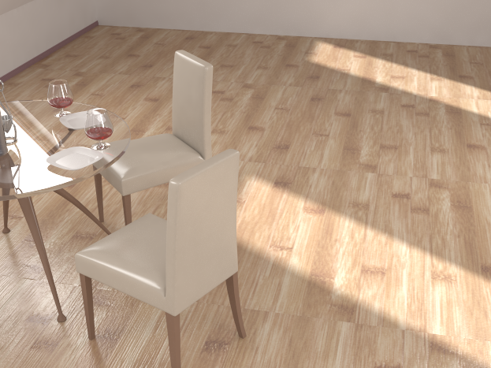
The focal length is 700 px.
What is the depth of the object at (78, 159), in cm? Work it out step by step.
Endpoints: (50, 164), (100, 152)
Actual size: about 24.0 cm
Size in pixels = sqrt((100 - 50)^2 + (164 - 152)^2) = 51 px
Distance = focal length * actual size / size in pixels = 700 * 24.0 / 51 = 329.4 cm
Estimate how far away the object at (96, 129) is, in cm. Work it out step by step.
Endpoints: (99, 107), (99, 150)
Actual size: about 20.5 cm
Size in pixels = 150 - 107 = 43 px
Distance = focal length * actual size / size in pixels = 700 * 20.5 / 43 = 333.7 cm
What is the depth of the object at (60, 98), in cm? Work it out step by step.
Endpoints: (60, 79), (60, 116)
Actual size: about 20.1 cm
Size in pixels = 116 - 79 = 37 px
Distance = focal length * actual size / size in pixels = 700 * 20.1 / 37 = 380.3 cm
